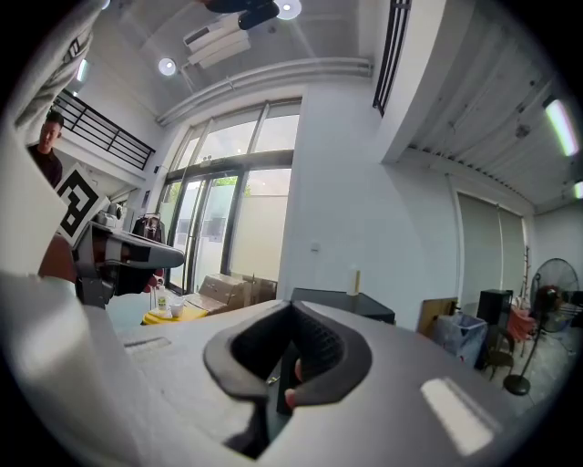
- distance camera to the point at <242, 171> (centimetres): 226.9
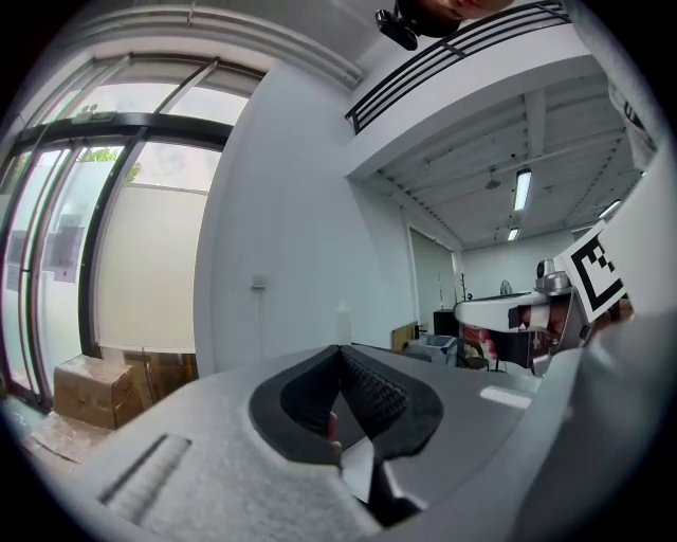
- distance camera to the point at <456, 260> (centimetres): 440.0
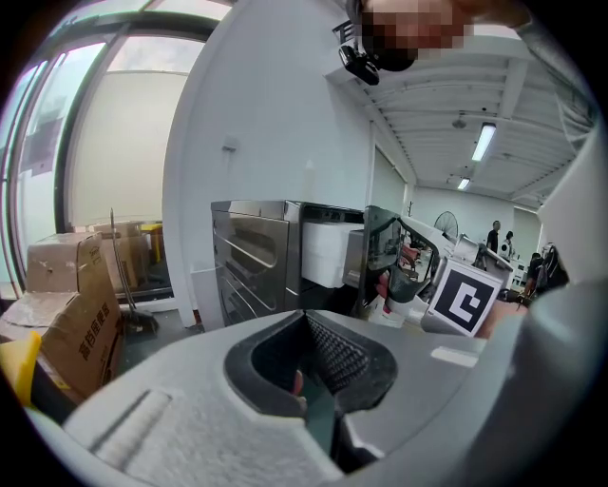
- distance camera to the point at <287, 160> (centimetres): 103.9
